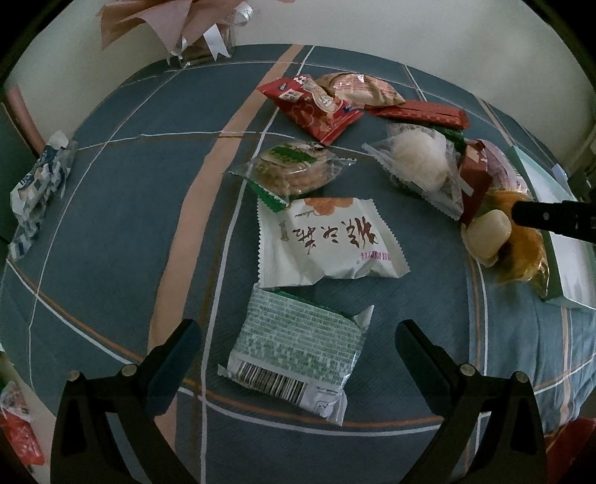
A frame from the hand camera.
1. Give a pixel on a blue plaid cloth, and its distance along the optical axis in cm.
(112,223), 15.3 centimetres
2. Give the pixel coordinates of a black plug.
I'd need a view that shows the black plug, and this one doesn't.
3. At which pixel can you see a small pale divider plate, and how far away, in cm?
I don't see any small pale divider plate in this image.
